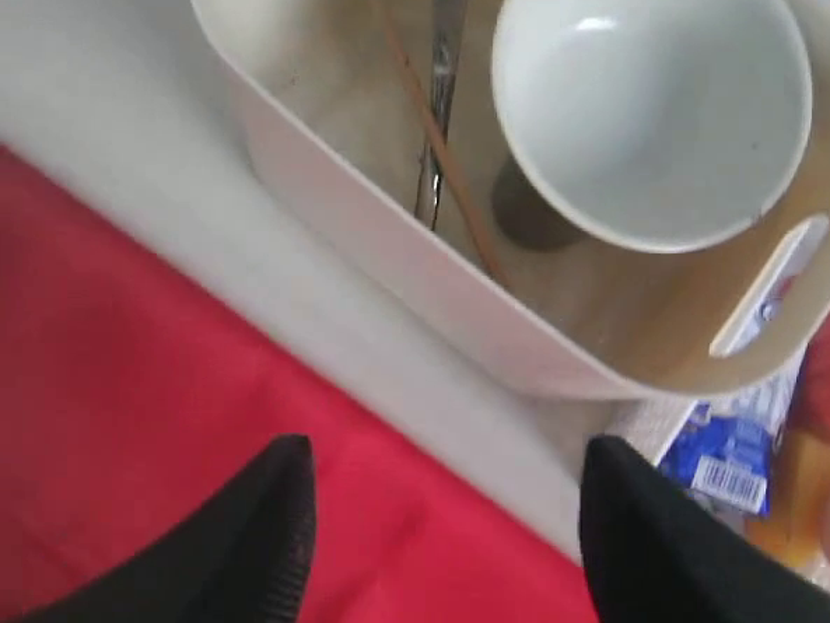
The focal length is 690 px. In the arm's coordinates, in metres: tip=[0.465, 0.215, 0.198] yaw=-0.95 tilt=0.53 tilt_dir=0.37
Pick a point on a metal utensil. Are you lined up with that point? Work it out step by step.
Metal utensil: pixel (445, 27)
Where the gripper would land: (375, 429)
Error right in the picture ≈ 0.022 m
Error up in the picture ≈ 0.175 m
Picture right, in the arm's axes = (cos(yaw), sin(yaw)) = (cos(-0.95), sin(-0.95)) = (0.582, -0.813)
Picture up, in the arm's axes = (-sin(yaw), cos(yaw)) = (0.813, 0.582)
Move = error right × picture right + error up × picture up = 0.022 × (0.582, -0.813) + 0.175 × (0.813, 0.582) = (0.155, 0.084) m
Goal = tip + move = (0.465, 0.215) + (0.155, 0.084) = (0.620, 0.299) m
Distance to move = √(0.155² + 0.084²) = 0.176 m
Lined up (within 0.02 m)? 0.176 ≥ 0.02, so no
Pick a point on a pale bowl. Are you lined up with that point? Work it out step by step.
Pale bowl: pixel (651, 111)
Where the gripper would land: (375, 429)
Error right in the picture ≈ 0.105 m
Error up in the picture ≈ 0.134 m
Picture right, in the arm's axes = (cos(yaw), sin(yaw)) = (cos(-0.95), sin(-0.95)) = (0.582, -0.813)
Picture up, in the arm's axes = (-sin(yaw), cos(yaw)) = (0.813, 0.582)
Move = error right × picture right + error up × picture up = 0.105 × (0.582, -0.813) + 0.134 × (0.813, 0.582) = (0.170, -0.007) m
Goal = tip + move = (0.465, 0.215) + (0.170, -0.007) = (0.635, 0.208) m
Distance to move = √(0.170² + (-0.007)²) = 0.170 m
Lined up (within 0.02 m)? 0.170 ≥ 0.02, so no
